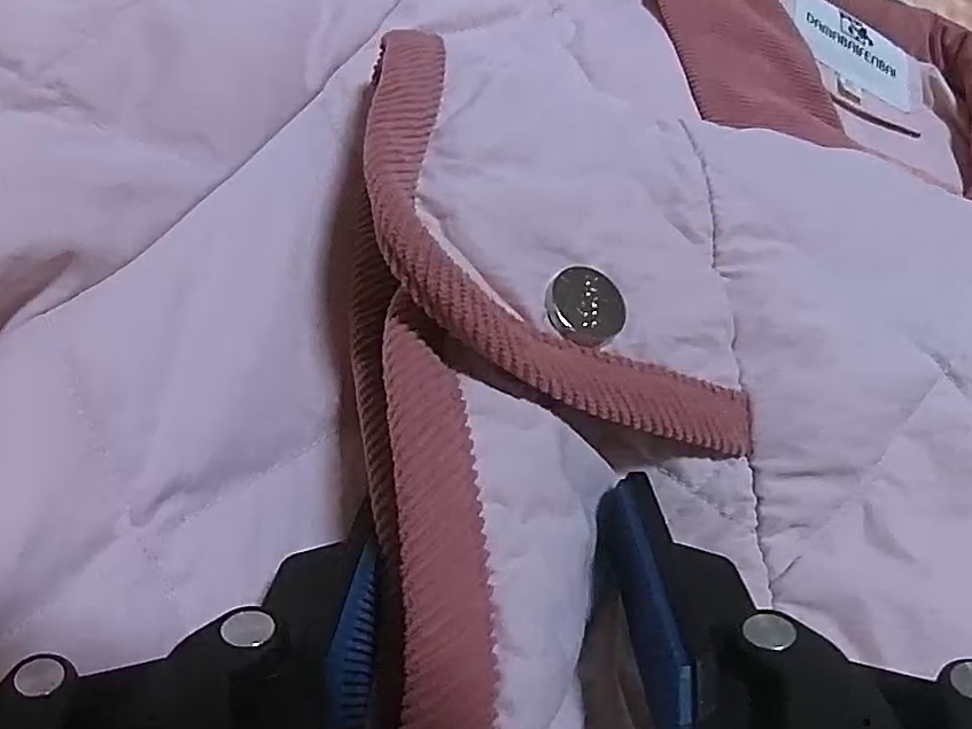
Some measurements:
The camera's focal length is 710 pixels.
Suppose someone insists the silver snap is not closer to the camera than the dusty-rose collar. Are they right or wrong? Wrong.
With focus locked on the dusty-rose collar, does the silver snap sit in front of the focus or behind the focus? In front of the focus.
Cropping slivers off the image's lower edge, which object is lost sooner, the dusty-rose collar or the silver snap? The silver snap.
